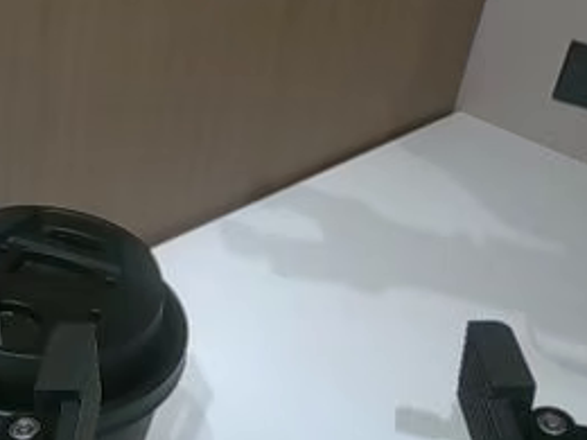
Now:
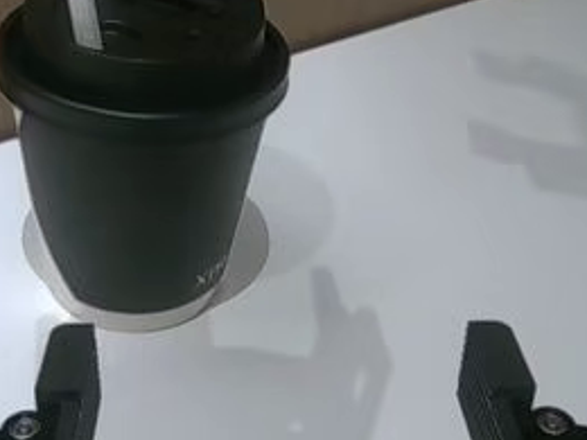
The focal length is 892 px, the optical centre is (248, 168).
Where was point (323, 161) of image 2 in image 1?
[191, 373]
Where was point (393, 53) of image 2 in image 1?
[241, 240]
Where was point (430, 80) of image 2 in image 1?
[280, 269]
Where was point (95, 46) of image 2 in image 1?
out of view
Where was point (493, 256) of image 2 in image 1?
out of view
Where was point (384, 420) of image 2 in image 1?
out of view
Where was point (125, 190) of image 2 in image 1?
out of view
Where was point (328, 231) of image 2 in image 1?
out of view
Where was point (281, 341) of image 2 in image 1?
out of view
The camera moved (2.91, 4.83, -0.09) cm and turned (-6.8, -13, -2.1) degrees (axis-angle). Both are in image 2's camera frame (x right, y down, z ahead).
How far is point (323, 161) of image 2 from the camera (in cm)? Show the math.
Match in image 1: (191, 373)
Lens distortion: small
With the camera's turn undone = (191, 373) rotated by (6.8, 13, 2.1) degrees = (389, 267)
Disparity in y = 267 - 161 = 106 px
Pixels from centre = 267 - 168 = 99 px
Depth = (focal length · move down - pixels from centre · move ahead) / disparity = (892 · 4.83 - 99 · (-0.09)) / 106 = (4308.36 - (-8.91)) / 106 = 4317.27 / 106 = 40.7 cm
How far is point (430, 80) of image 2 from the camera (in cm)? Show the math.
Match in image 1: (280, 269)
Lens distortion: small
With the camera's turn undone = (280, 269) rotated by (6.8, 13, 2.1) degrees = (485, 169)
Disparity in y = 169 - 80 = 89 px
Pixels from centre = 169 - 168 = 1 px
Depth = (focal length · move down - pixels from centre · move ahead) / disparity = (892 · 4.83 - 1 · (-0.09)) / 89 = (4308.36 - (-0.09)) / 89 = 4308.45 / 89 = 48.4 cm
